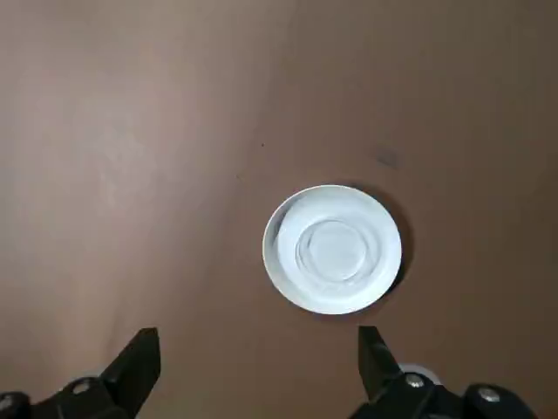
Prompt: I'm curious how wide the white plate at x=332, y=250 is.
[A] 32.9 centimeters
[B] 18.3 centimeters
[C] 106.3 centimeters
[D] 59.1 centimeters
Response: B

